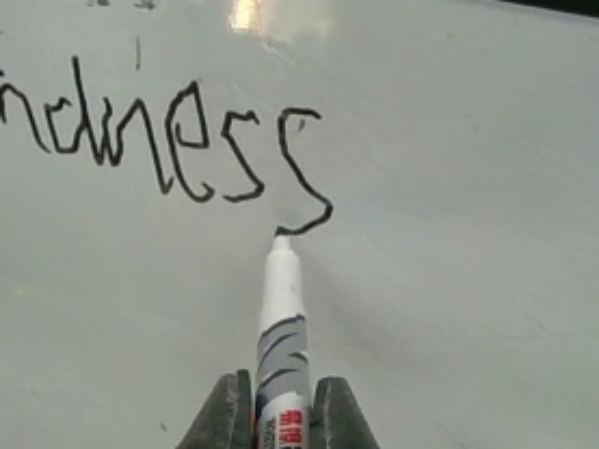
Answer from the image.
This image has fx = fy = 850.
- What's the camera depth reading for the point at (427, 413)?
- 0.218 meters
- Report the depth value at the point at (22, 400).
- 0.281 meters
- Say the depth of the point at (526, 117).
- 0.170 meters
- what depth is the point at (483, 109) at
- 0.173 meters
